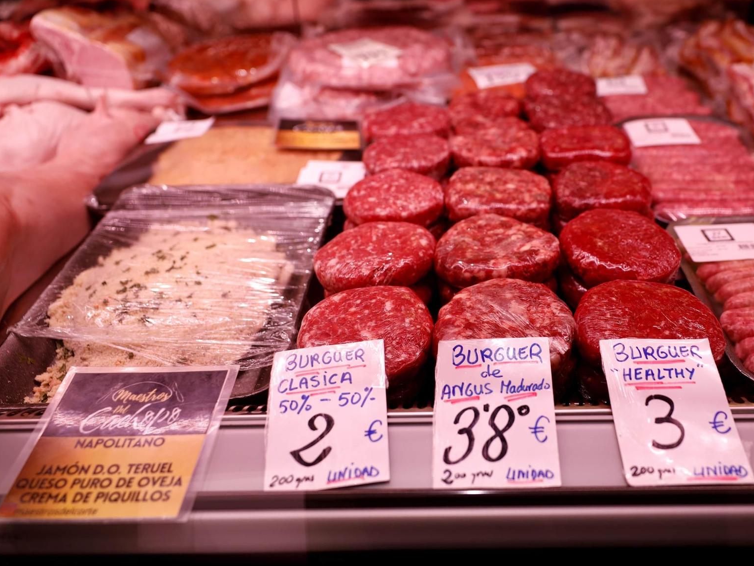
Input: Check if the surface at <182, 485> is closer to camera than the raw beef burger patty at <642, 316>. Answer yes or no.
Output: yes
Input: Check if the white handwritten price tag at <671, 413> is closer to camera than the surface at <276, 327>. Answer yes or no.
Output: yes
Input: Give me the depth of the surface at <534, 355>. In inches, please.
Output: 19.4 in
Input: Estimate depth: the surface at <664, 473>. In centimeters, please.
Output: 44.6 cm
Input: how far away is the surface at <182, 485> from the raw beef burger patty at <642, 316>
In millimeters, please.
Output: 341 mm
